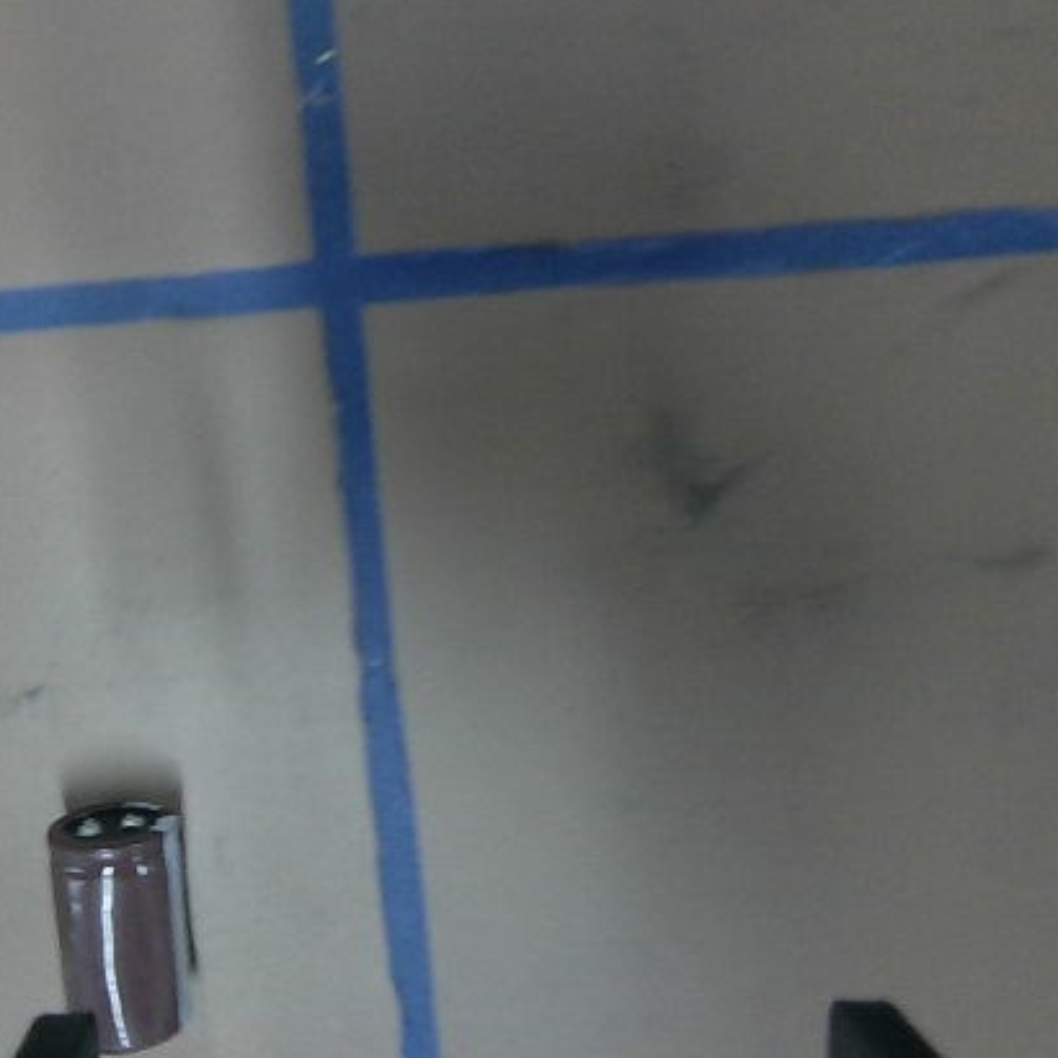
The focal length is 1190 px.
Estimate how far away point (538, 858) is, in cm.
29.4
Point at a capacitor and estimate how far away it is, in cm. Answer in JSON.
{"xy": [114, 855], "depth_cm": 26.8}
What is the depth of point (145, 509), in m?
0.28
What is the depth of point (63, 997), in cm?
30.3
